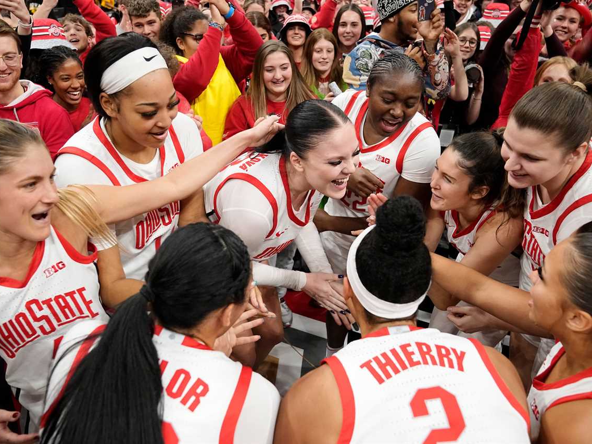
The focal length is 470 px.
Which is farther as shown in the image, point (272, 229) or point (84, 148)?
point (272, 229)

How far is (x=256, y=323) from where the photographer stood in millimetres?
1814

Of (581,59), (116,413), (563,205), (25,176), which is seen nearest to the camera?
(116,413)

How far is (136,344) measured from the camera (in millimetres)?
1215

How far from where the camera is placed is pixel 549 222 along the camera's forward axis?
2069 mm

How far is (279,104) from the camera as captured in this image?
12.9 ft

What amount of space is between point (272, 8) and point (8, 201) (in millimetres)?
6722

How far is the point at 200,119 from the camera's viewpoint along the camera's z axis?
3297mm

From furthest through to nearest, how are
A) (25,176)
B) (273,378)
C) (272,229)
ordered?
(273,378) > (272,229) > (25,176)

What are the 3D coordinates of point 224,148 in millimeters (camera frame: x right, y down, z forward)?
(-339, -351, 2240)

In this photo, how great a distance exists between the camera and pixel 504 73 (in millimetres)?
4570

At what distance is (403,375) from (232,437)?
488mm

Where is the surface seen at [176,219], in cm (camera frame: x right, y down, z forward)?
(-61, -1, 238)

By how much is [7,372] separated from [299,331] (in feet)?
7.12

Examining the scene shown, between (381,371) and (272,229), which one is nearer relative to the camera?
(381,371)

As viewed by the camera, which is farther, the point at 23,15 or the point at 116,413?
the point at 23,15

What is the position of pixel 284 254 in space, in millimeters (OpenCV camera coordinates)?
(-90, 241, 3538)

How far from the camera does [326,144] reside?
2284mm

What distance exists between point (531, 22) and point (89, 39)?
4.10 meters

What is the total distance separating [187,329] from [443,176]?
163cm

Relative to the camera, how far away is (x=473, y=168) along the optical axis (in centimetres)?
236

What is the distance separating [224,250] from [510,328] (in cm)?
152

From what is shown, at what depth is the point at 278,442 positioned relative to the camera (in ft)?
4.69
